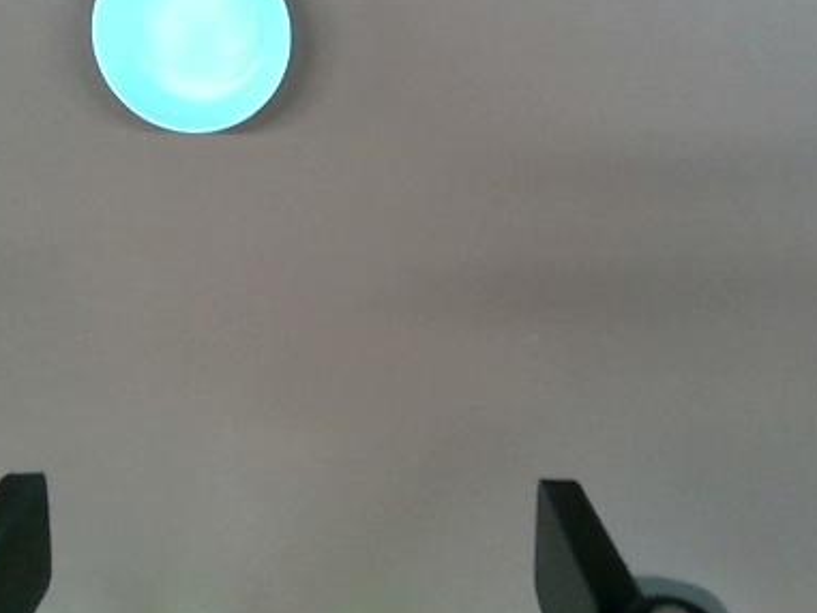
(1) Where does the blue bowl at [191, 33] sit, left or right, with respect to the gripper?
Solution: Left
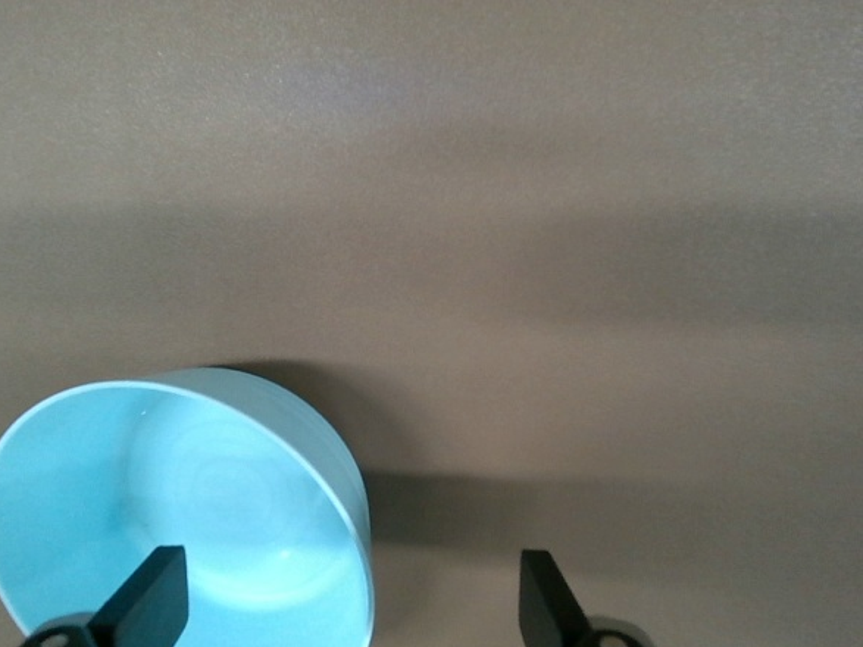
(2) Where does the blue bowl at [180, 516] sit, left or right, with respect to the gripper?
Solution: Left
